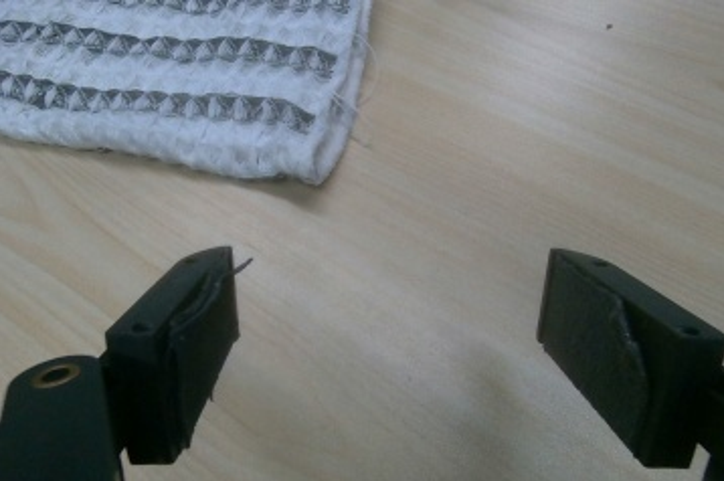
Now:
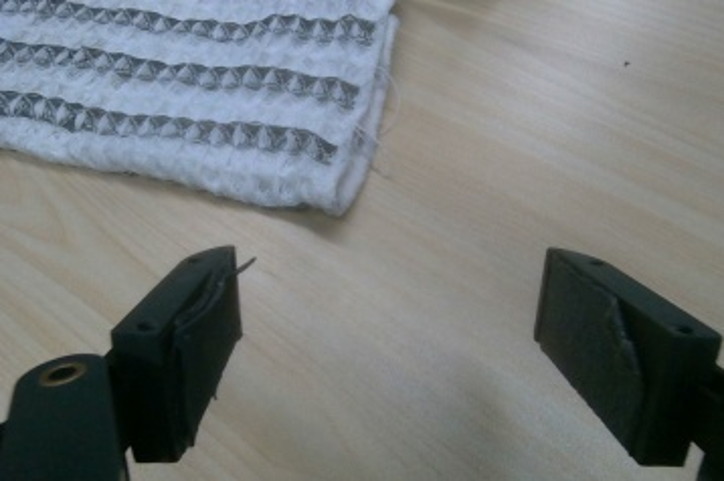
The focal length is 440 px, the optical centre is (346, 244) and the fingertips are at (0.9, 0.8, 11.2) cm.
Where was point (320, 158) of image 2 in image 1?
[297, 128]
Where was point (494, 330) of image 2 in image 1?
[483, 298]
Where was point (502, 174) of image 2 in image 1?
[484, 140]
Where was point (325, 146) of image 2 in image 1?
[302, 115]
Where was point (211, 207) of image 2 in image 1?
[187, 181]
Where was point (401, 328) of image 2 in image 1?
[382, 295]
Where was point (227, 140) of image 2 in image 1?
[202, 112]
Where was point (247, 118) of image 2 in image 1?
[223, 90]
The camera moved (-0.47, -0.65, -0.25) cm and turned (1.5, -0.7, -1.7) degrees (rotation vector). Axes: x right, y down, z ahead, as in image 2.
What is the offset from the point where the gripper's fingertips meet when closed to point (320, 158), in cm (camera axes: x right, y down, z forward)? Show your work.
Match in image 1: (297, 128)
Lens distortion: small
With the camera's turn undone = (297, 128) rotated by (-1.5, 0.7, 1.7) degrees = (306, 139)
Parallax in y = 139 − 158 = -19 px
Pixels from centre = 139 − 244 = -105 px
Depth = (focal length × move down − pixels from centre × move ahead) ÷ parallax = (440 × (-0.65) − (-105) × (-0.25)) ÷ (-19) = (-286 − 26.25) ÷ (-19) = -312.25 ÷ (-19) = 16.4 cm
Right of the camera = (x − centre x) × depth ÷ focal length = (320 − 346) × 16.4 ÷ 440 = -1.0 cm
Down from the camera = (y − centre y) × depth ÷ focal length = (158 − 244) × 16.4 ÷ 440 = -3.2 cm
From the fingertips = (right, down, depth) − fingertips = (-1.0, -3.2, 16.4) − (0.9, 0.8, 11.2) = (-1.9, -4.0, 5.2) cm
Would the fingertips close on that exact spot? no
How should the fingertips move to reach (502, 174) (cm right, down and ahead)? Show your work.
Match in image 1: (484, 140)
Lens distortion: small
With the camera's turn undone = (484, 140) rotated by (-1.5, 0.7, 1.7) degrees = (492, 156)
Parallax in y = 156 − 174 = -18 px
Pixels from centre = 156 − 244 = -88 px
Depth = (focal length × move down − pixels from centre × move ahead) ÷ parallax = (440 × (-0.65) − (-88) × (-0.25)) ÷ (-18) = (-286 − 22) ÷ (-18) = -308 ÷ (-18) = 17.1 cm
Right of the camera = (x − centre x) × depth ÷ focal length = (502 − 346) × 17.1 ÷ 440 = 6.1 cm
Down from the camera = (y − centre y) × depth ÷ focal length = (174 − 244) × 17.1 ÷ 440 = -2.7 cm
From the fingertips = (right, down, depth) − fingertips = (6.1, -2.7, 17.1) − (0.9, 0.8, 11.2) = (5.2, -3.5, 5.9) cm
Would the fingertips close on that exact spot? no
